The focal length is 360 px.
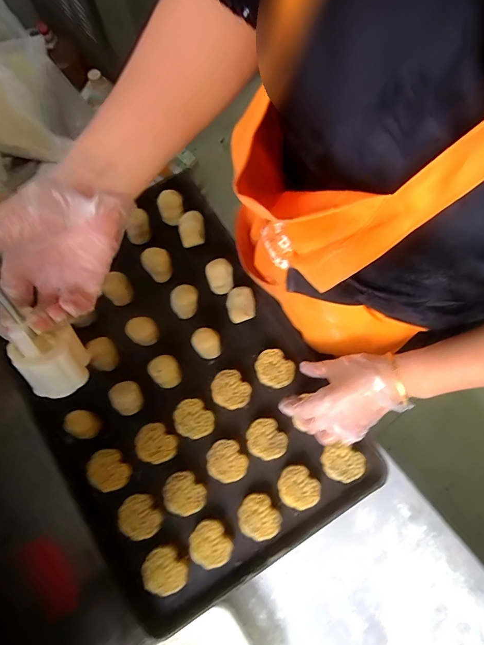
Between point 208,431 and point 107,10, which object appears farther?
point 107,10

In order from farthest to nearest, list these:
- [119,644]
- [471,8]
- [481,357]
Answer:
[119,644]
[481,357]
[471,8]

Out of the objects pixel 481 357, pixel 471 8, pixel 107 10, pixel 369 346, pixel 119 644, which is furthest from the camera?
pixel 107 10

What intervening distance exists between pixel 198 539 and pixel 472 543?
1270 mm

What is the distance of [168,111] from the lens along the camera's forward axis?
0.35 metres

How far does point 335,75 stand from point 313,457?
0.46 meters

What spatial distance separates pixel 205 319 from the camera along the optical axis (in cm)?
61.5

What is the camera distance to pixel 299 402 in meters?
0.46

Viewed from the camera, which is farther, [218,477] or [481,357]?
[218,477]

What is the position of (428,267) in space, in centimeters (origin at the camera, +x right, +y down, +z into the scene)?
(12.9, -3.7, 24.4)

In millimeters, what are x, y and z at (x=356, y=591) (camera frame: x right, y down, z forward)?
(177, 416, 520)

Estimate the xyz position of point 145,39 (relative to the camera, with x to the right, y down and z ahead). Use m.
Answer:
(-0.083, -0.245, 0.338)

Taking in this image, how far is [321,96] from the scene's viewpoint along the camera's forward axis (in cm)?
23.4

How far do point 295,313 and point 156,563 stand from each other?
1.285 feet

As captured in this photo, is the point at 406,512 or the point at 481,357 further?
the point at 406,512

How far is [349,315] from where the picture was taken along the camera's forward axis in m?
0.43

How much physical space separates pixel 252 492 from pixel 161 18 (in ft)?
1.78

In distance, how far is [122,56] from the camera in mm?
1269

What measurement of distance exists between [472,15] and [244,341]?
1.541ft

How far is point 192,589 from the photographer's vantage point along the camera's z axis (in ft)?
1.57

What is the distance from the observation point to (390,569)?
517 millimetres

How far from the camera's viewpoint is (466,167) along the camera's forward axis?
0.611 ft

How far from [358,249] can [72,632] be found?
26.13 inches
